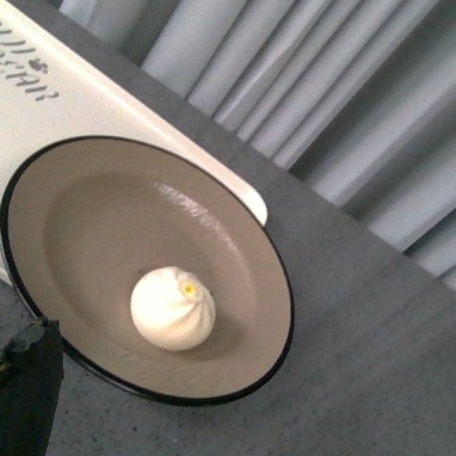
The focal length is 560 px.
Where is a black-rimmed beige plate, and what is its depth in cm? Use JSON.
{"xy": [100, 211], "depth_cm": 42.0}
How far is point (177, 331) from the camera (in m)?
0.350
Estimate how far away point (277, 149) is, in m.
0.660
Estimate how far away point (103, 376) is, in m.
0.298
